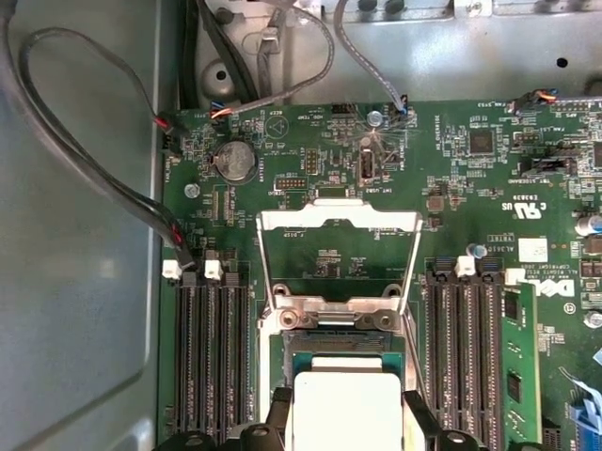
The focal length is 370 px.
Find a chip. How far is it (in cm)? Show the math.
Position in the image: (482, 138)
Opposite edges: (469, 142), (493, 142)
Size in the image = 493 − 469 = 24 px
Actual size ≈ 1.1 cm
Distance from the camera = focal length × actual size / size in the image = 370 × 1.1 / 24 = 17.0 cm
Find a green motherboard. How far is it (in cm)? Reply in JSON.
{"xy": [499, 180], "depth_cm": 17.8}
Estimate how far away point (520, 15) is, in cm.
20.0
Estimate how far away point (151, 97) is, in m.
0.18
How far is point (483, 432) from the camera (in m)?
0.17
